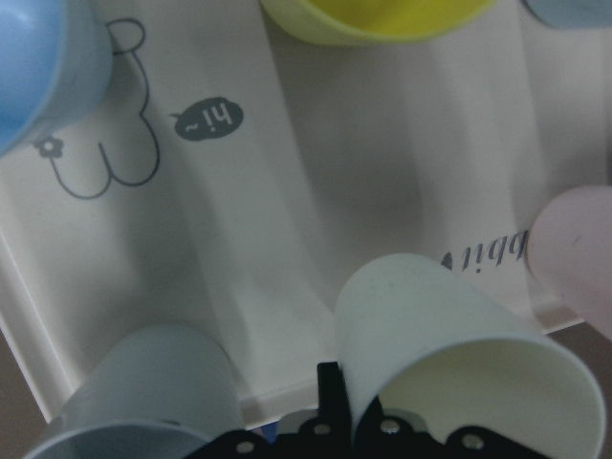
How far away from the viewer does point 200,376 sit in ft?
0.526

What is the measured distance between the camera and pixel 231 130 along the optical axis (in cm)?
18.7

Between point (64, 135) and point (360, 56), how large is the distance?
0.409ft

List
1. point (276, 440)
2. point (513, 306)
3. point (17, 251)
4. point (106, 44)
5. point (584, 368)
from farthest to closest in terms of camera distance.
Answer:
point (513, 306)
point (17, 251)
point (106, 44)
point (584, 368)
point (276, 440)

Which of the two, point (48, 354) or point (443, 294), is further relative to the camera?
point (48, 354)

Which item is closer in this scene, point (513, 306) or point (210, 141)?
point (210, 141)

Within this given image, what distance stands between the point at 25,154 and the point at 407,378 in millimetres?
180

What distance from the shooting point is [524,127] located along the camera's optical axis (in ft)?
0.684

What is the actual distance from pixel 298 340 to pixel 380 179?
0.286ft

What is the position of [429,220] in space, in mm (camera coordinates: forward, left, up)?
(212, -58, 5)

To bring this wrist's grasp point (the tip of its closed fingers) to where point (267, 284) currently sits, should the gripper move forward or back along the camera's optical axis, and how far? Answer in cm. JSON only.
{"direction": "forward", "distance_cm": 4.6}

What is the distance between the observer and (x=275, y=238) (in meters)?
0.202

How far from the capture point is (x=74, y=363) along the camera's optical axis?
0.652 feet

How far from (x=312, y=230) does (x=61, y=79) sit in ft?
0.404

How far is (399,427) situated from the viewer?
11.3cm

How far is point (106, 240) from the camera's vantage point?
0.619 feet

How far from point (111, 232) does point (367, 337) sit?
11.8cm

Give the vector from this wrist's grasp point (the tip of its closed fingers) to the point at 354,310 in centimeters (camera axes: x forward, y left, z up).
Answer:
(0.5, -0.4, 2.8)

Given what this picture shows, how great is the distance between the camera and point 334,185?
20.1 cm

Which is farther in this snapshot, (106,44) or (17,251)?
(17,251)

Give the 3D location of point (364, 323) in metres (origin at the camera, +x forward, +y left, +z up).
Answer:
(0.150, -0.019, -0.031)

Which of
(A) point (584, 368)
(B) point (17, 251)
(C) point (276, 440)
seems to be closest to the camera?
(C) point (276, 440)

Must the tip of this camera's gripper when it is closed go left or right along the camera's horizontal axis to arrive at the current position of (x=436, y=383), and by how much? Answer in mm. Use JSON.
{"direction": "right", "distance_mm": 40}

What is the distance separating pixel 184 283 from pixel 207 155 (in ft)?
0.192

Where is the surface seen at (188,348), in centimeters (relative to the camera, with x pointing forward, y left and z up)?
(17.9, 4.8, -4.7)

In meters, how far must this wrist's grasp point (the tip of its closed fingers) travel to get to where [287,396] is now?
0.070

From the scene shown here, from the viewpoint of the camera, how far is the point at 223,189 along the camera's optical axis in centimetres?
19.2
